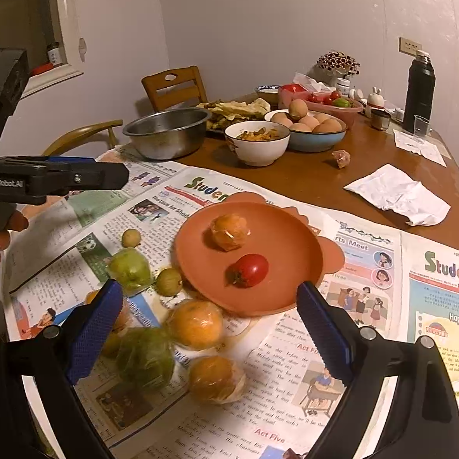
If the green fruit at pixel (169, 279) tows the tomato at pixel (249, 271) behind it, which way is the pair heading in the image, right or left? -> left
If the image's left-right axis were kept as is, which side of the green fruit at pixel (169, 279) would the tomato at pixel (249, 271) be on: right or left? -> right
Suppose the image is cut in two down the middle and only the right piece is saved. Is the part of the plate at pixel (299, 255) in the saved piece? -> yes
